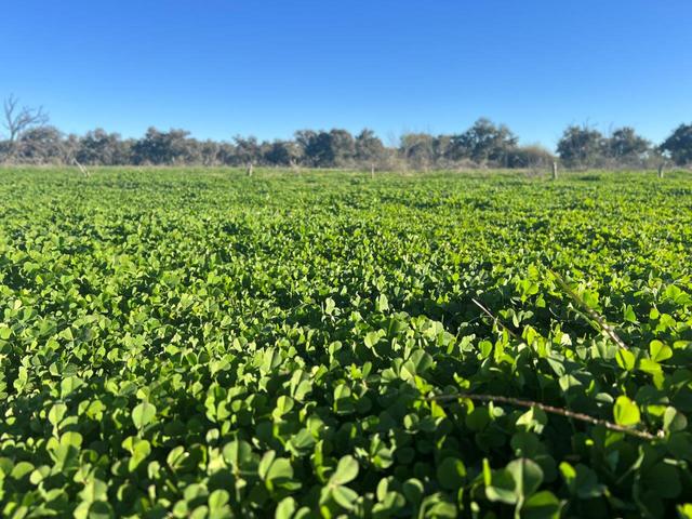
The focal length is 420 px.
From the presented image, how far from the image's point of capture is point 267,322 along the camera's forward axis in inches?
133

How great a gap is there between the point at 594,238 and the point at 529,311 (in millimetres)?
4351

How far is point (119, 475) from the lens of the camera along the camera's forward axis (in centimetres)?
131

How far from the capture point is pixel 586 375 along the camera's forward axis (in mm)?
1412

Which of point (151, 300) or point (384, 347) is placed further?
point (151, 300)

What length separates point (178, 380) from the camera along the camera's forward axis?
1.85 m

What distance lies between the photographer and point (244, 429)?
4.92 ft

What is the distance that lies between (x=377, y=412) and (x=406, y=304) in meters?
2.06

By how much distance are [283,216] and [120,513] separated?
8.65m

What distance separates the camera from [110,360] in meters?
2.64

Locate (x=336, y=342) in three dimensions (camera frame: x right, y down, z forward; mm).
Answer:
(-47, 425, 2133)

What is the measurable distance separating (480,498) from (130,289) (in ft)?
13.5

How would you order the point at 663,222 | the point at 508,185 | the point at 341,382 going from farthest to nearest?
the point at 508,185 → the point at 663,222 → the point at 341,382

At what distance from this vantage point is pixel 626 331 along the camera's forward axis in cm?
210

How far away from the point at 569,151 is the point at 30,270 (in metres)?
61.8

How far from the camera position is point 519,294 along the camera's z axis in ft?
10.5

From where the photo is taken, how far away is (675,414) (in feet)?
3.75

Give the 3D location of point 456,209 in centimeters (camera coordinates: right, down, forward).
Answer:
(285, -129, 1068)

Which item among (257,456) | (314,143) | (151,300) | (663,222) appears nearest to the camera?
(257,456)

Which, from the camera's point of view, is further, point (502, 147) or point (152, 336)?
point (502, 147)

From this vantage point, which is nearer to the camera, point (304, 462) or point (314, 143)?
point (304, 462)

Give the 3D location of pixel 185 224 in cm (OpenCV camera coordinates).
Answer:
(-323, -71, 834)

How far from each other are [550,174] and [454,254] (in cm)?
2623
